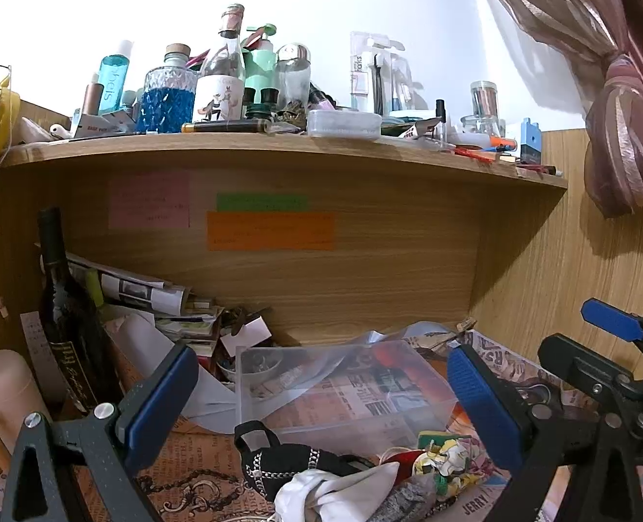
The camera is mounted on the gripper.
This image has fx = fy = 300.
How far back from the lens is the surface at (159, 165)? 36.1 cm.
Distance of the surface at (174, 442) from the lens? 27.9 cm.
Can you tell how far the surface at (353, 332) is from the camera? 55.3 cm.
How far is the surface at (356, 300) from me, looking through this camera? 53.9 cm.
Quick one: depth of the surface at (383, 506)? 17.8 cm.
How much farther from the viewer is the surface at (69, 233) than the surface at (572, 359)? 28.5 cm.
what's the real distance the surface at (69, 233) to the surface at (159, 165) 22.4 cm.
